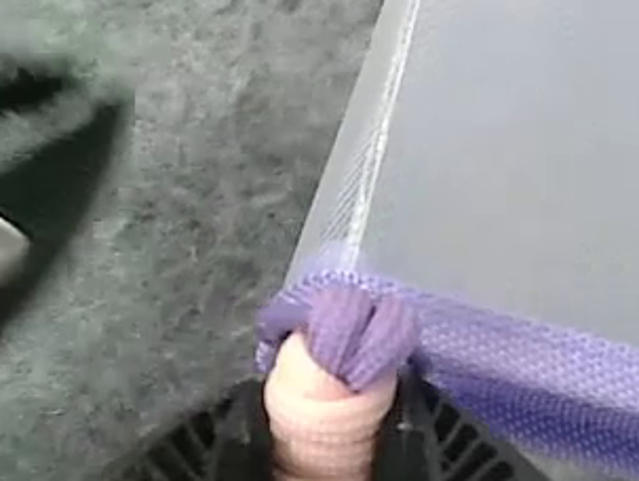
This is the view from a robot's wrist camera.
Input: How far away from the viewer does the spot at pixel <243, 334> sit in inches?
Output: 10.1 in.
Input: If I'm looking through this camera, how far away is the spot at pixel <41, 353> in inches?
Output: 10.4 in.
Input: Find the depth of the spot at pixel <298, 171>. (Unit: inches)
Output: 10.3 in.
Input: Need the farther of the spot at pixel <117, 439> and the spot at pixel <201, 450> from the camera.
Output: The spot at pixel <117, 439>.
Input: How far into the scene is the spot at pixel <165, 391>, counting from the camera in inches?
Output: 10.1 in.
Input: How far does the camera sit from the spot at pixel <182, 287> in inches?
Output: 10.3 in.
